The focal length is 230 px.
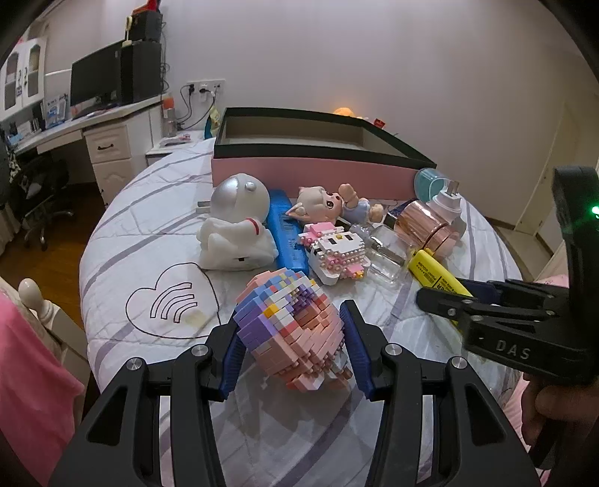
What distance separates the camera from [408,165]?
0.813 ft

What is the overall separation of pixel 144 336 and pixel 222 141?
0.831 feet

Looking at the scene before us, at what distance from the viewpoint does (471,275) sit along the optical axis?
184 millimetres

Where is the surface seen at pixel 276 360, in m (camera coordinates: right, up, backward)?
(-0.007, -0.043, -0.079)

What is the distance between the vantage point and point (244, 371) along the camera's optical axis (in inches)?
4.23

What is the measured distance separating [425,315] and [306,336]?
114 millimetres

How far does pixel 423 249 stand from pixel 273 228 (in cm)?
13.3

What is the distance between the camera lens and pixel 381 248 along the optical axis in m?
0.184

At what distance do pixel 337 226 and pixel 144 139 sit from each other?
49.87 inches

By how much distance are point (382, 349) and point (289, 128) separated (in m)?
0.425

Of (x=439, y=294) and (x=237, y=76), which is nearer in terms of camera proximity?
(x=439, y=294)

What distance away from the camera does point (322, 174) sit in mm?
235

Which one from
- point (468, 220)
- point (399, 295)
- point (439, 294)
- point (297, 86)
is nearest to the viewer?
point (439, 294)

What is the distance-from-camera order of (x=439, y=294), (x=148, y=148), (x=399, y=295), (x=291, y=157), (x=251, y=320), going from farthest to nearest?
1. (x=148, y=148)
2. (x=291, y=157)
3. (x=399, y=295)
4. (x=439, y=294)
5. (x=251, y=320)

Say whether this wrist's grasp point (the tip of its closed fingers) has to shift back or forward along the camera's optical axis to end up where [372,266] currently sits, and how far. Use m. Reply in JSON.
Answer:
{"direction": "forward", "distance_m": 0.047}

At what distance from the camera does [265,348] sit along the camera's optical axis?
8.0cm

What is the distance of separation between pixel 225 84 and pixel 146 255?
1424mm

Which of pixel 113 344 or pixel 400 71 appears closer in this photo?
pixel 113 344

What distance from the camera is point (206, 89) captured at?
1.116 m

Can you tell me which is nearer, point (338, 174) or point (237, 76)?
point (338, 174)

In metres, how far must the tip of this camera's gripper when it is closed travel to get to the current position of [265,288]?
0.044

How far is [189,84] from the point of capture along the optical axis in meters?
1.074

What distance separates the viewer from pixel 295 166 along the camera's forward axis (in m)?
0.223

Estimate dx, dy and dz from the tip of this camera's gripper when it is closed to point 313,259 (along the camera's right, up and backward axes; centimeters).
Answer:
(1.4, 2.6, -2.9)

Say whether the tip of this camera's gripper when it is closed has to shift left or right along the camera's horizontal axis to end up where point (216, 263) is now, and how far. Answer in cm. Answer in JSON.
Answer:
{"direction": "left", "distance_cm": 4.9}

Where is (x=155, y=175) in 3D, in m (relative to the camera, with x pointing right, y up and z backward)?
(-0.180, 0.093, -0.253)

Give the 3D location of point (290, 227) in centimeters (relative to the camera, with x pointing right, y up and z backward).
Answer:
(-0.2, 1.5, -18.6)
